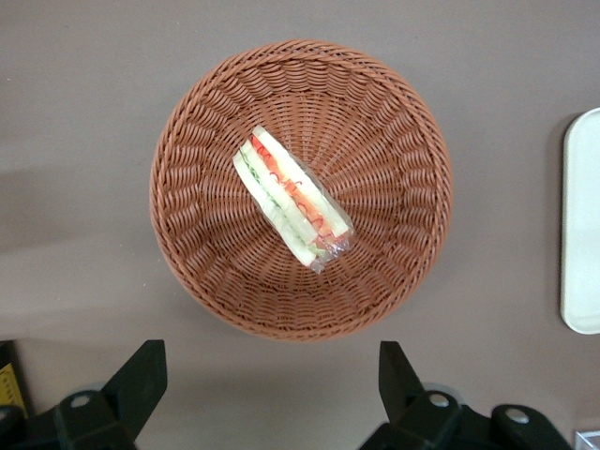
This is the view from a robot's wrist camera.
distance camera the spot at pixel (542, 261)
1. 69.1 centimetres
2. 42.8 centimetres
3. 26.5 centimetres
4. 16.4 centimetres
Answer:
2
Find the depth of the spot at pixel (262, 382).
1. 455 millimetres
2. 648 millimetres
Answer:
1
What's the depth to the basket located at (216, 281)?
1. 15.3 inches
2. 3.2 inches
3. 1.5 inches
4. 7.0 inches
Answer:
1
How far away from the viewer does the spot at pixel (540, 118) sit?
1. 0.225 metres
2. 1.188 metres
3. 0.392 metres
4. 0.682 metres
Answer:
3
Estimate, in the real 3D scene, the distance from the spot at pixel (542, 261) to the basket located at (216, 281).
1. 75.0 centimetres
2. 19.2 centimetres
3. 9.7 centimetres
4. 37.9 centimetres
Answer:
4
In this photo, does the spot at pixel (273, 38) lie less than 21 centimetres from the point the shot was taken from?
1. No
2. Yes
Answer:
1
